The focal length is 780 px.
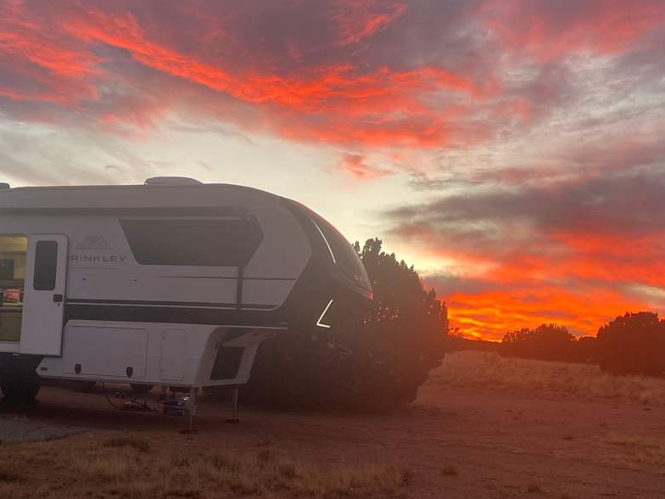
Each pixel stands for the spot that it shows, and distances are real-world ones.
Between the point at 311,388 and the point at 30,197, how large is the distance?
7.71 meters

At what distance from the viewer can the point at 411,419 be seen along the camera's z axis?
55.3ft

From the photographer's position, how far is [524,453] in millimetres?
12063

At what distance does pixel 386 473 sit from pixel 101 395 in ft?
35.5

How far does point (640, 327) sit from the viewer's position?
4126 cm

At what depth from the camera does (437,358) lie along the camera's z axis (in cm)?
2054

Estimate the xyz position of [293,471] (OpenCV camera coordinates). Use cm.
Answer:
(-44, 252, 879)

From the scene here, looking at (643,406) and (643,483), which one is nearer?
(643,483)

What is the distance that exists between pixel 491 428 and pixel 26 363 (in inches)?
356

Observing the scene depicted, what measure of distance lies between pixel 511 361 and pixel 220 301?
4092cm

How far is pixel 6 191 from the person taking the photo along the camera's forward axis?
12973 mm

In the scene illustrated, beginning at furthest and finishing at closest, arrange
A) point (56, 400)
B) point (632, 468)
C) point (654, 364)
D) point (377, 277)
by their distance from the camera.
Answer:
point (654, 364) → point (377, 277) → point (56, 400) → point (632, 468)

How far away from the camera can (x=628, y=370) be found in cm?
3937

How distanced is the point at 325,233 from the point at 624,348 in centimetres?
3222

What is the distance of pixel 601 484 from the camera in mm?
9625

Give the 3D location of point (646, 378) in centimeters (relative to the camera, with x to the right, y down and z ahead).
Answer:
(1407, 583, 3669)

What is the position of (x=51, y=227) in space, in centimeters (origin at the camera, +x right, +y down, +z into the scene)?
(-460, -37, 1248)

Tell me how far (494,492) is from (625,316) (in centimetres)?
3653

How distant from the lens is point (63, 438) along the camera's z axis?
10.3m

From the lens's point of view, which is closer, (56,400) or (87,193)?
(87,193)

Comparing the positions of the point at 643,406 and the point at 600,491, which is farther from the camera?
the point at 643,406

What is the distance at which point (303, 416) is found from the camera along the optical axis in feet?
53.7

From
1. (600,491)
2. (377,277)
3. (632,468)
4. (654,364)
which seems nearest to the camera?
(600,491)
